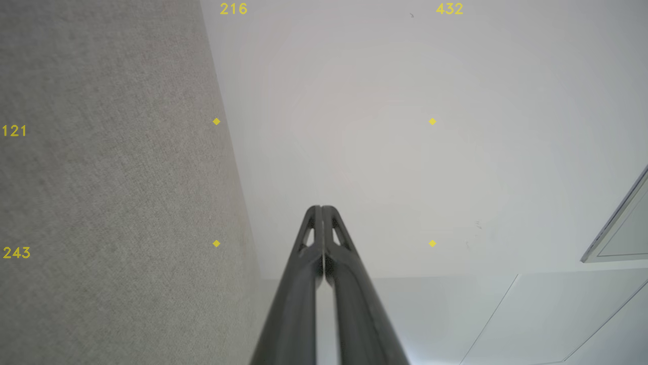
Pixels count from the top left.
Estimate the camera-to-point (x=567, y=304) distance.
0.992 meters
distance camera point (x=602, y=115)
0.550 meters
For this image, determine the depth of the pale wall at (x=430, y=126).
0.588 meters
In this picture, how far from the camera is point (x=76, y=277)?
0.141 meters
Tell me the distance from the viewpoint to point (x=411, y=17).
0.478 meters
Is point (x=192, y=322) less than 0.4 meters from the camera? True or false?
true
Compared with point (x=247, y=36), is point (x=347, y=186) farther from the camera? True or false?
true
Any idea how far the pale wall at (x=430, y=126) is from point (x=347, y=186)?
0.255 meters
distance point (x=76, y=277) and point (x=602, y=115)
0.916 meters
